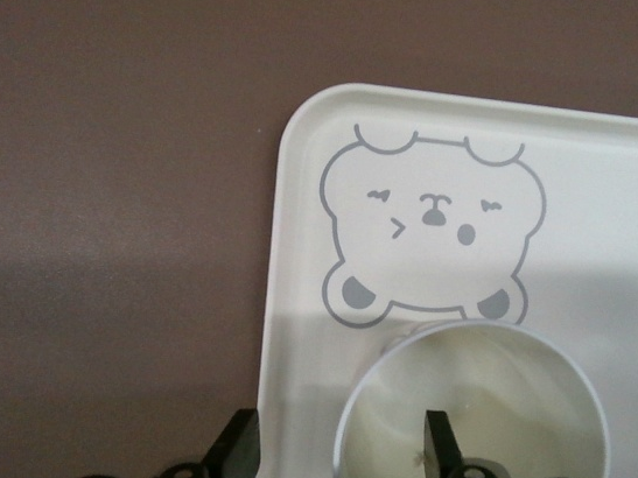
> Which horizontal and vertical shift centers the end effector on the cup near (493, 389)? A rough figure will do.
63 mm to the right and 12 mm up to line up with the cup near (493, 389).
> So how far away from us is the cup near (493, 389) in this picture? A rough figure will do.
Maybe 190 mm.
